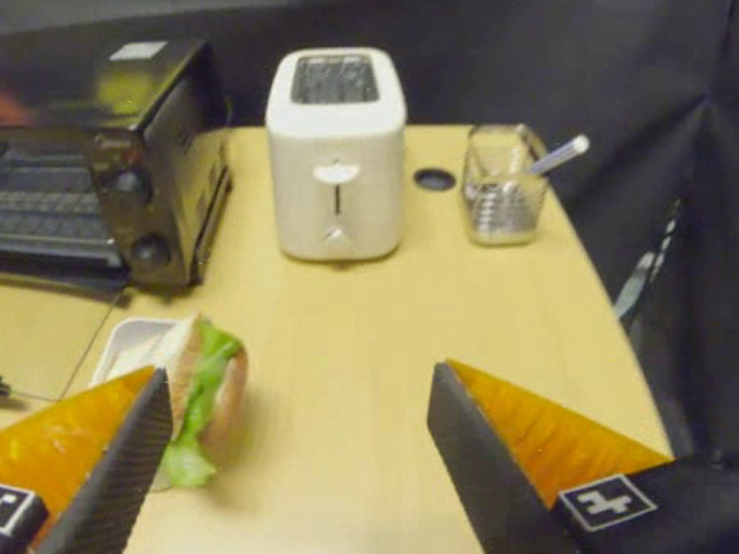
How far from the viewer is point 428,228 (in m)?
0.567

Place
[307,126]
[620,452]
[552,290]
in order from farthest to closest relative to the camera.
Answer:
[552,290] → [307,126] → [620,452]

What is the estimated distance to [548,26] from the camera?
69.2cm

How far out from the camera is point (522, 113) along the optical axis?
79.9cm

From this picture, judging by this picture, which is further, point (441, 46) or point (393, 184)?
point (441, 46)

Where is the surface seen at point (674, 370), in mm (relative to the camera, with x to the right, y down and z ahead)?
(620, 247, 927)

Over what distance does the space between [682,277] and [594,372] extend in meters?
0.655

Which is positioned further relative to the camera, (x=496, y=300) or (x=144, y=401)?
(x=496, y=300)

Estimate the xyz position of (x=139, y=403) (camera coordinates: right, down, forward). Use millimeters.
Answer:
(-58, 40, 126)

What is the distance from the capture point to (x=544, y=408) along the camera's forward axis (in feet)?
0.426

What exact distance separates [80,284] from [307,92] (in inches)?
11.95

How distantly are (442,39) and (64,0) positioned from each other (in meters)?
0.609

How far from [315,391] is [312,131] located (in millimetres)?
241

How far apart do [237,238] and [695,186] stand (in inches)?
32.32

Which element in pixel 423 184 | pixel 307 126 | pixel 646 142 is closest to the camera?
pixel 307 126

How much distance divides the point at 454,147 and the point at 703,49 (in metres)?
0.517

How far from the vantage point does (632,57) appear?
0.724 meters

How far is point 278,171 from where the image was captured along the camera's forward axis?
456mm

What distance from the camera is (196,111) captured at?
1.543ft

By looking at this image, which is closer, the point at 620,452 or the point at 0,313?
the point at 620,452

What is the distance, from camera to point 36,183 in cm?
48.7

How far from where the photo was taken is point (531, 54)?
2.380 ft

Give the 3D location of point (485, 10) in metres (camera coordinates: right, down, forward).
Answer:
(0.189, -0.432, 0.674)
